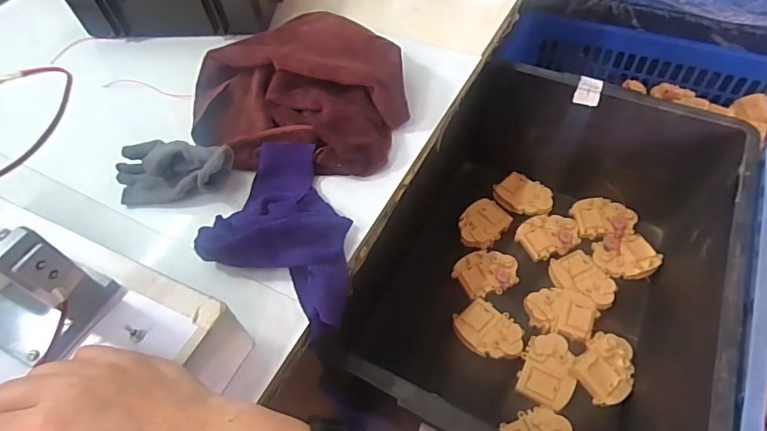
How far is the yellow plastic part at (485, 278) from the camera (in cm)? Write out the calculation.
Edges: (451, 275), (517, 275)
Actual size ≈ 10.3 cm
Apparent size = 517 − 451 = 66 px
Focal length ≈ 450 px
Depth = focal length × actual size / apparent size = 450 × 10.3 / 66 = 70.2 cm
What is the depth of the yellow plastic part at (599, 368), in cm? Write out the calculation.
Edges: (602, 331), (602, 406)
Actual size ≈ 10.0 cm
Apparent size = 406 − 331 = 75 px
Depth = focal length × actual size / apparent size = 450 × 10.0 / 75 = 60.0 cm
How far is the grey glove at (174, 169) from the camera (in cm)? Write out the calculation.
Edges: (116, 175), (232, 165)
Actual size ≈ 11.8 cm
Apparent size = √((232 − 116)² + (175 − 165)²) = 116 px
Depth = focal length × actual size / apparent size = 450 × 11.8 / 116 = 45.8 cm
